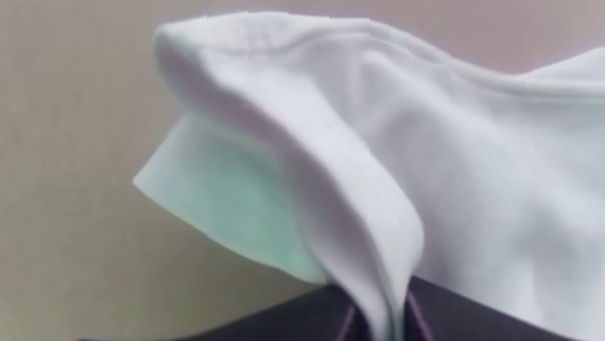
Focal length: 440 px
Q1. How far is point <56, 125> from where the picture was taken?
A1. Estimated at 5.4 inches.

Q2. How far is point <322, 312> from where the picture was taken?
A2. Estimated at 3.0 inches.

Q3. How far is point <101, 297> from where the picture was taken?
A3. Estimated at 5.3 inches.

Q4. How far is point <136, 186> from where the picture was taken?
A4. Estimated at 5.6 inches.

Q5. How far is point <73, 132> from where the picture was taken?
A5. Estimated at 5.4 inches.

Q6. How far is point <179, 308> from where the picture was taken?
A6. Estimated at 5.6 inches.

